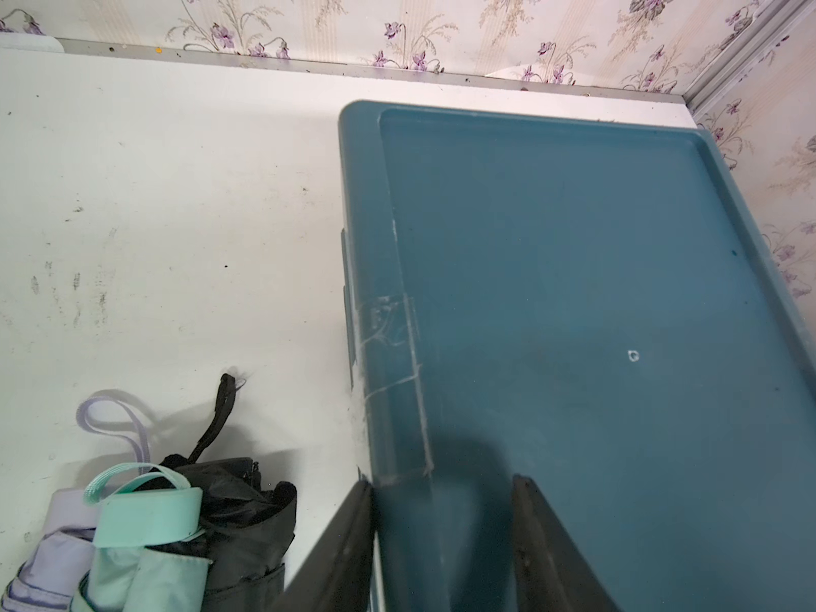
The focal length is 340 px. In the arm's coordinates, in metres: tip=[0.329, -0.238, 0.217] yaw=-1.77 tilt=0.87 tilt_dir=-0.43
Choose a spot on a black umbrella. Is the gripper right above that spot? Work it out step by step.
Black umbrella: pixel (242, 519)
Spot straight below the gripper: (448, 495)
Offset right in the picture ≈ -0.089 m
Offset up in the picture ≈ -0.029 m
Picture right, in the arm's axes = (cos(yaw), sin(yaw)) = (cos(-1.77), sin(-1.77)) = (-0.198, -0.980)
Picture up, in the arm's axes = (-sin(yaw), cos(yaw)) = (0.980, -0.198)
Move = offset right × picture right + offset up × picture up = -0.089 × (-0.198, -0.980) + (-0.029) × (0.980, -0.198) = (-0.011, 0.093) m
Target = tip + move = (0.329, -0.238) + (-0.011, 0.093) = (0.318, -0.145) m
Distance to move = √((-0.011)² + 0.093²) = 0.094 m
Lined up (within 0.02 m)? 0.094 ≥ 0.02, so no
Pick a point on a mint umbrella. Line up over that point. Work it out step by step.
Mint umbrella: pixel (141, 552)
Spot straight below the gripper: (448, 495)
Offset right in the picture ≈ -0.133 m
Offset up in the picture ≈ -0.040 m
Picture right, in the arm's axes = (cos(yaw), sin(yaw)) = (cos(-1.77), sin(-1.77)) = (-0.198, -0.980)
Picture up, in the arm's axes = (-sin(yaw), cos(yaw)) = (0.980, -0.198)
Move = offset right × picture right + offset up × picture up = -0.133 × (-0.198, -0.980) + (-0.040) × (0.980, -0.198) = (-0.013, 0.138) m
Target = tip + move = (0.329, -0.238) + (-0.013, 0.138) = (0.316, -0.100) m
Distance to move = √((-0.013)² + 0.138²) = 0.139 m
Already lined up (within 0.02 m)? 0.139 ≥ 0.02, so no
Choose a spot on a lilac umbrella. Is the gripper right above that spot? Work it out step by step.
Lilac umbrella: pixel (51, 561)
Spot straight below the gripper: (448, 495)
Offset right in the picture ≈ -0.193 m
Offset up in the picture ≈ -0.049 m
Picture right, in the arm's axes = (cos(yaw), sin(yaw)) = (cos(-1.77), sin(-1.77)) = (-0.198, -0.980)
Picture up, in the arm's axes = (-sin(yaw), cos(yaw)) = (0.980, -0.198)
Move = offset right × picture right + offset up × picture up = -0.193 × (-0.198, -0.980) + (-0.049) × (0.980, -0.198) = (-0.010, 0.199) m
Target = tip + move = (0.329, -0.238) + (-0.010, 0.199) = (0.319, -0.039) m
Distance to move = √((-0.010)² + 0.199²) = 0.199 m
Lined up (within 0.02 m)? 0.199 ≥ 0.02, so no
